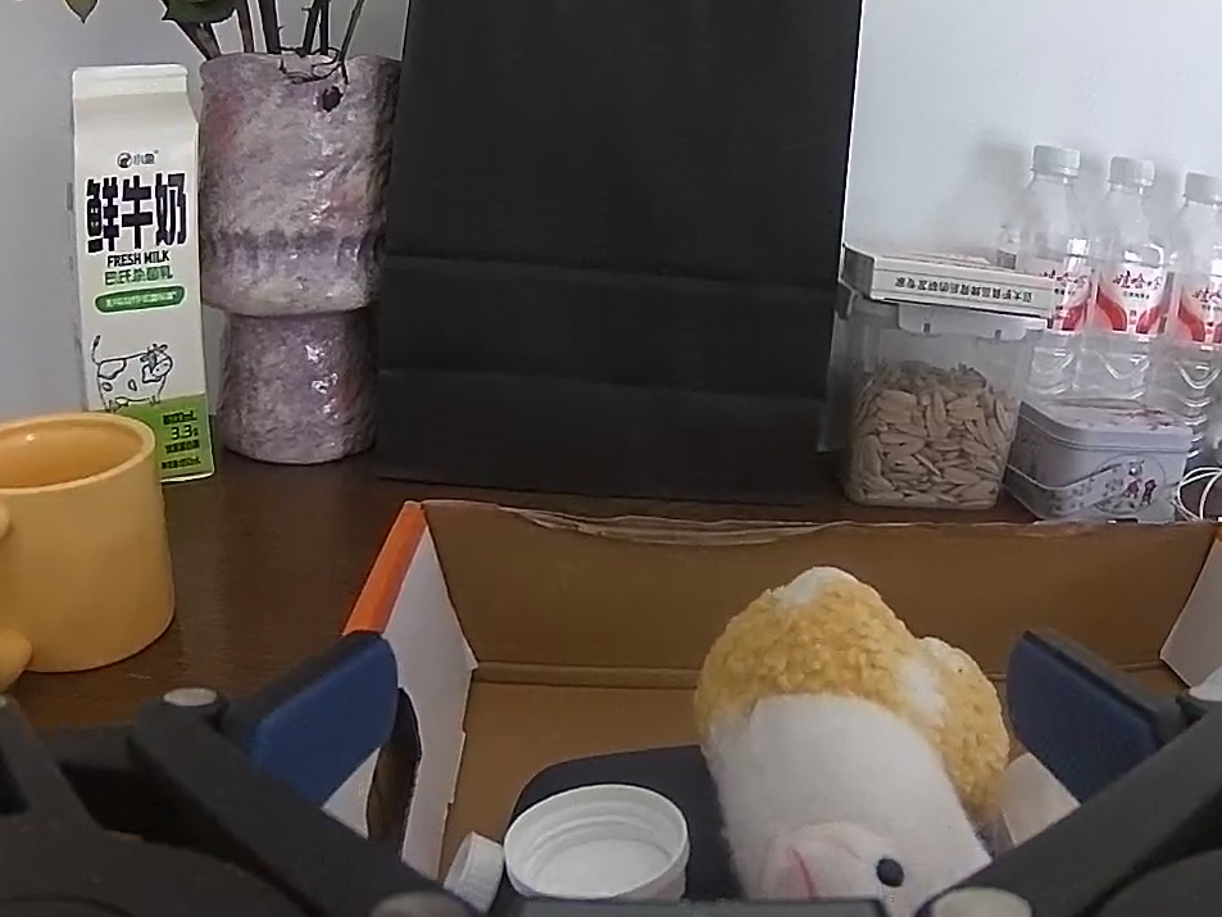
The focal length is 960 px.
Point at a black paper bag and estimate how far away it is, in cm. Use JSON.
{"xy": [618, 200], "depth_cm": 51.4}
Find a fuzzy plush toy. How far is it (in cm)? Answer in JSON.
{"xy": [844, 739], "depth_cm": 20.0}
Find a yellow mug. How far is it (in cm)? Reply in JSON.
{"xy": [49, 540], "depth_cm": 28.2}
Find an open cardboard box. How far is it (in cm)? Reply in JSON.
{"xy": [625, 584], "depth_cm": 33.9}
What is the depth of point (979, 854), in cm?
19.0
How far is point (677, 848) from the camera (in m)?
0.191
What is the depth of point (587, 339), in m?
0.530
